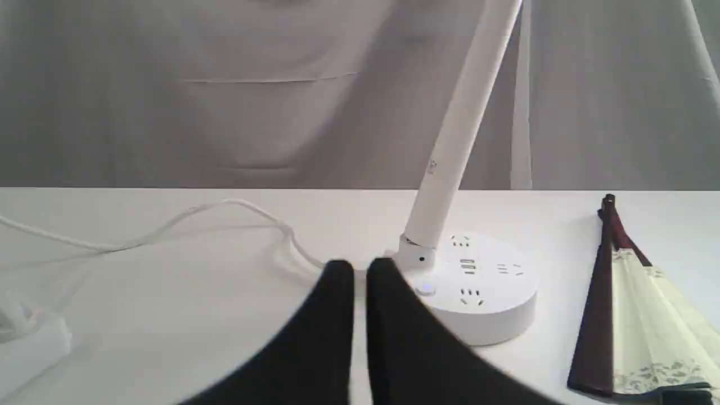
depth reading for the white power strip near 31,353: 38.0 cm
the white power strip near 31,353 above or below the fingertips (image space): below
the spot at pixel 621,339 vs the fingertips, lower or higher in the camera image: lower
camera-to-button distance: 44.0 cm
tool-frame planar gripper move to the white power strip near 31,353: 24.0 cm to the left, 18.7 cm down
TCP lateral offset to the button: 6.6 cm to the right
